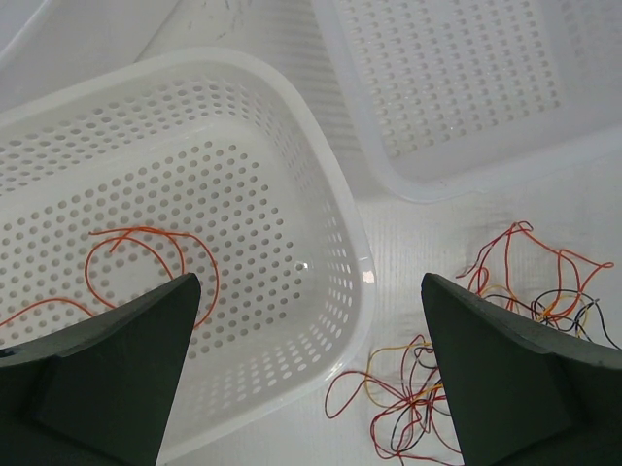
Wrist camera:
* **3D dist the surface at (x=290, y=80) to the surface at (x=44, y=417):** 12.5 inches
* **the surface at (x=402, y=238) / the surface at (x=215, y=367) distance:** 7.7 inches
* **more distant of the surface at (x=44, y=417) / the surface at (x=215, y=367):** The surface at (x=215, y=367)
